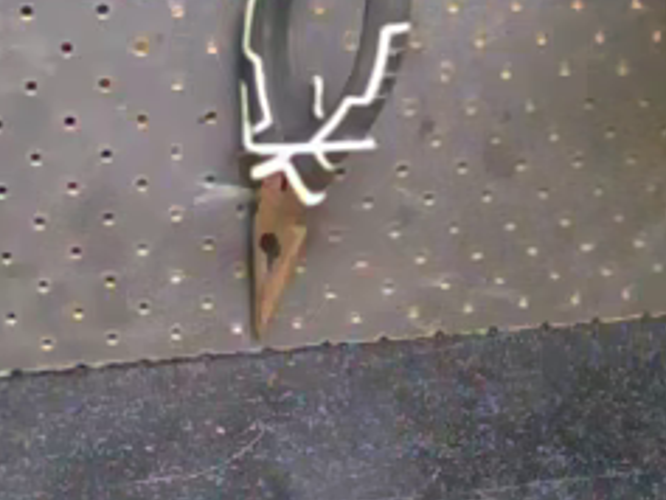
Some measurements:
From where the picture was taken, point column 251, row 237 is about 36.0 centimetres away.
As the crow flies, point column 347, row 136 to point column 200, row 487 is 14.0 centimetres.
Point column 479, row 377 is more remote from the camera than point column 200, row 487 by 7.6 centimetres.
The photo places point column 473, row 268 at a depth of 40.4 centimetres.
